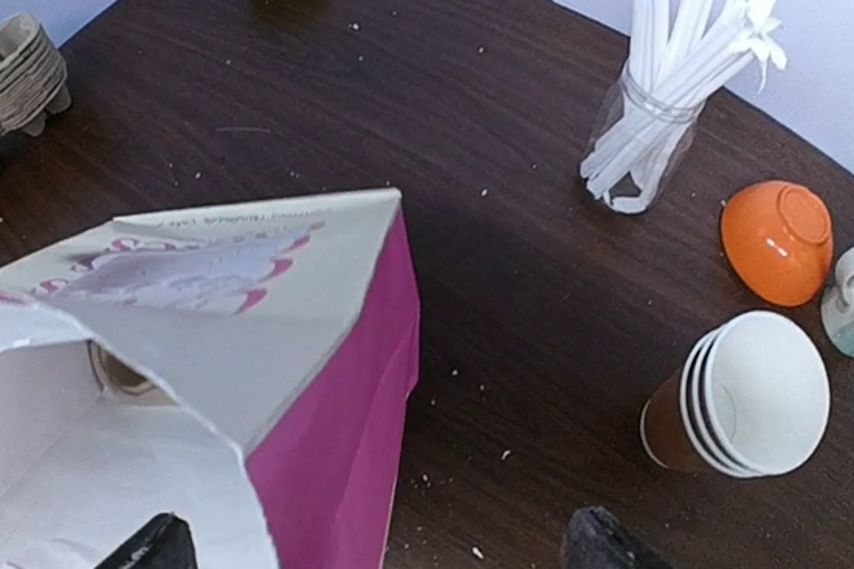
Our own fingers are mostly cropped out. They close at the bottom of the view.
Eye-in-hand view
What's the spacing between the jaw tips and the orange bowl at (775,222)?
Answer:
16.2 inches
